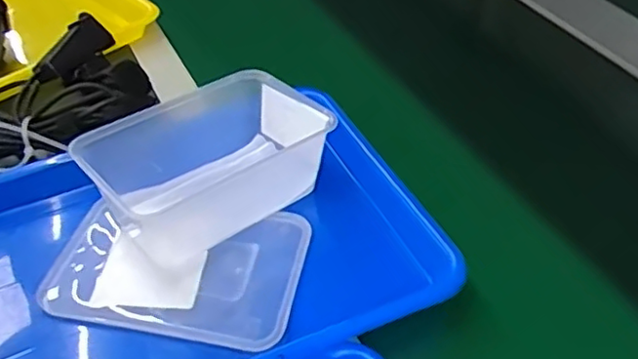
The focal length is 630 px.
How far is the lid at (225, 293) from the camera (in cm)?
44.0
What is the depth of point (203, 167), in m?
0.445
